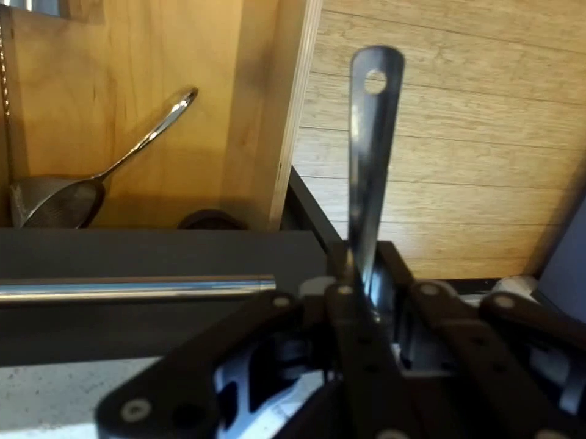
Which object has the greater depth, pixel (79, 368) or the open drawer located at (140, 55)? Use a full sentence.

Of the pair pixel (79, 368) and the open drawer located at (140, 55), the one farther out is the open drawer located at (140, 55).

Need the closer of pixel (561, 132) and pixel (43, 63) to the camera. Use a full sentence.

Measured from the camera, the closer of pixel (561, 132) and pixel (43, 63) is pixel (43, 63).

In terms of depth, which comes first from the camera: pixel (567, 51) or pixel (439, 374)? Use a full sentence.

Of the two, pixel (567, 51) and pixel (439, 374), the one nearest the camera is pixel (439, 374).

